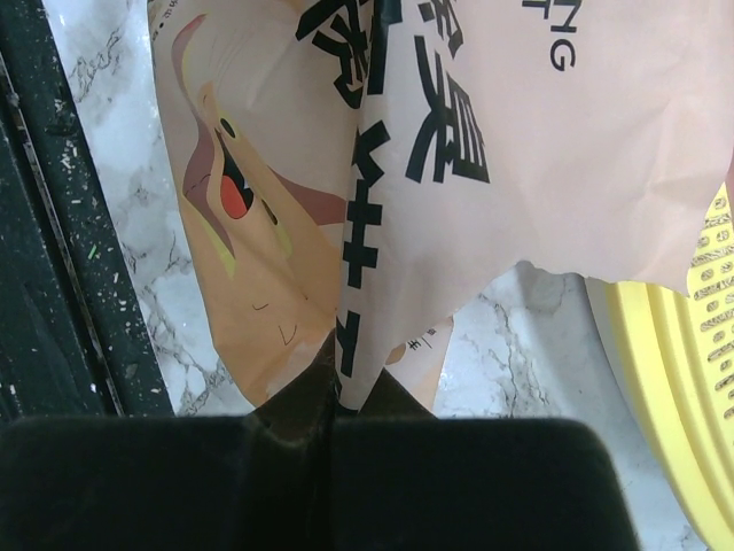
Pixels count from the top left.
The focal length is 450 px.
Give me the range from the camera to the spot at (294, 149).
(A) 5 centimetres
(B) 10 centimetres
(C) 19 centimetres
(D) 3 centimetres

(B)

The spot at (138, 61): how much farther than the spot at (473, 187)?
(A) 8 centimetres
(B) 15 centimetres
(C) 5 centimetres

(B)

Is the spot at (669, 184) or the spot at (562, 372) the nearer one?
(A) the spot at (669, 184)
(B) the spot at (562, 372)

(A)

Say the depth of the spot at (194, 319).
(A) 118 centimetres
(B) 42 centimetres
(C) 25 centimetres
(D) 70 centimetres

(C)

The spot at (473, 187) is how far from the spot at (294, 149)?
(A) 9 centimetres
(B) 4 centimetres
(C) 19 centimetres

(B)

